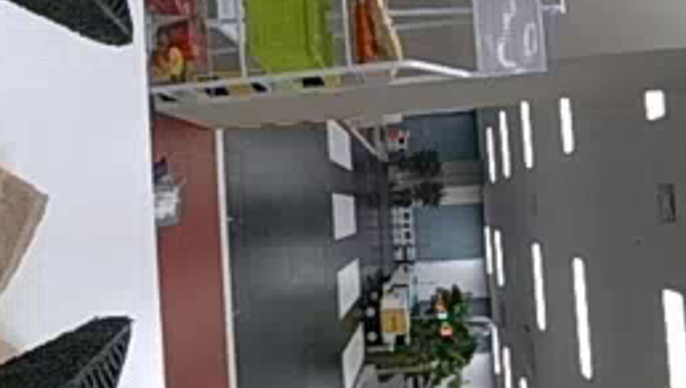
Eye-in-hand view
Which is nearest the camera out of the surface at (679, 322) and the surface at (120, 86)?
The surface at (120, 86)
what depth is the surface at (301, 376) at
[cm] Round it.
About 474 cm
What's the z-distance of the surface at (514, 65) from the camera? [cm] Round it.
About 163 cm
